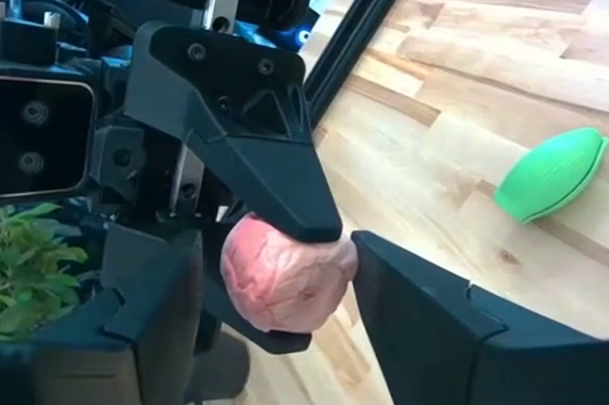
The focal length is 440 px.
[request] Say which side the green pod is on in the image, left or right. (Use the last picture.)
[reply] Right.
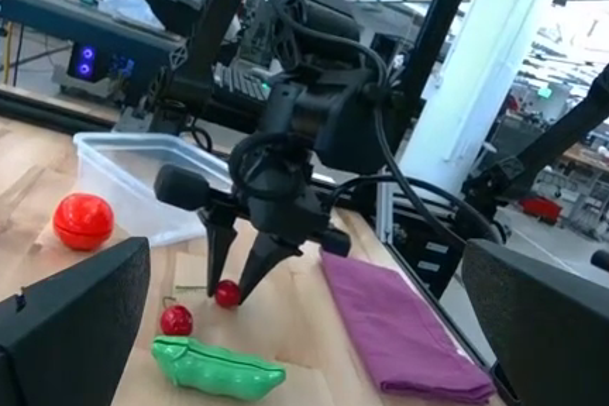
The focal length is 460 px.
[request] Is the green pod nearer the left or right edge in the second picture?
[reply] Left.
